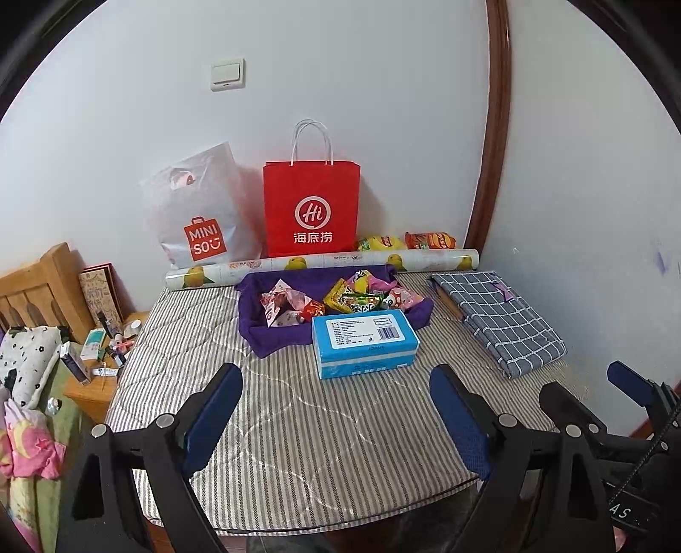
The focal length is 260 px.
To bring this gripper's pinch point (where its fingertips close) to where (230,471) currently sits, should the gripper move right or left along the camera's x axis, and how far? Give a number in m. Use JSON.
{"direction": "left", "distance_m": 0.128}

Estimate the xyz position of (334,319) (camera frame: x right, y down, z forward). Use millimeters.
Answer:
(-2, 39, 421)

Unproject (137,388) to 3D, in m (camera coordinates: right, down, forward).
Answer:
(-0.332, 0.156, 0.325)

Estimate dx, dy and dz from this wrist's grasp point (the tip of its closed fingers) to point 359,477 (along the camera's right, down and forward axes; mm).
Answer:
(28, 183, 127)

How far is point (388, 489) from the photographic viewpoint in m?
0.242

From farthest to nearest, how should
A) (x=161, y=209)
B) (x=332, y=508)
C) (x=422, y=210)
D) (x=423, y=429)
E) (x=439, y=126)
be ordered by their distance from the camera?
(x=422, y=210), (x=439, y=126), (x=161, y=209), (x=423, y=429), (x=332, y=508)

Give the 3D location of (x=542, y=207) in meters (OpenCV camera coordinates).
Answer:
(0.582, -0.247, 0.531)

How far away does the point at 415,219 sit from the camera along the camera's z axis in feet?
2.579

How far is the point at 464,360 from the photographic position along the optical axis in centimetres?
42.4

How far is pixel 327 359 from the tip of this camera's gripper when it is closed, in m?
0.240

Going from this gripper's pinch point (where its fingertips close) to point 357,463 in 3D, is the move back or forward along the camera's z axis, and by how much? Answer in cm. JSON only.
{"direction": "forward", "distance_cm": 14.4}

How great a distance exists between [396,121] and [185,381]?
77.6cm

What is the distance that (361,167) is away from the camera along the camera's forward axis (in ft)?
2.156

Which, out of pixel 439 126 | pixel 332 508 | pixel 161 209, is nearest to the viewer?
pixel 332 508

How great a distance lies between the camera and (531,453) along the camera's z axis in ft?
0.169

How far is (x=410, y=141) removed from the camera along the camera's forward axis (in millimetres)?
629

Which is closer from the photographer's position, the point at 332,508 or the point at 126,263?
the point at 332,508

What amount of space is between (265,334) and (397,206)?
559mm

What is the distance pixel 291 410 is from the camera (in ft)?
1.100

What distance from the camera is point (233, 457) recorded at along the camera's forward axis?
0.871 feet

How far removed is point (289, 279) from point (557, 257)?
2.334 ft

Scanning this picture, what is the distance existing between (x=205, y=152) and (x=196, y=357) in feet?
1.299

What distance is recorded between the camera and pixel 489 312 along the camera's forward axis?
0.506 metres

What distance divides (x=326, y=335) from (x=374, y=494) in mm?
235

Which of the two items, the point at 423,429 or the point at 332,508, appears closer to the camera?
the point at 332,508

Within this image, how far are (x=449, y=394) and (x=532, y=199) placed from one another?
0.778 m

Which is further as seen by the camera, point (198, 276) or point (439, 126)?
point (439, 126)
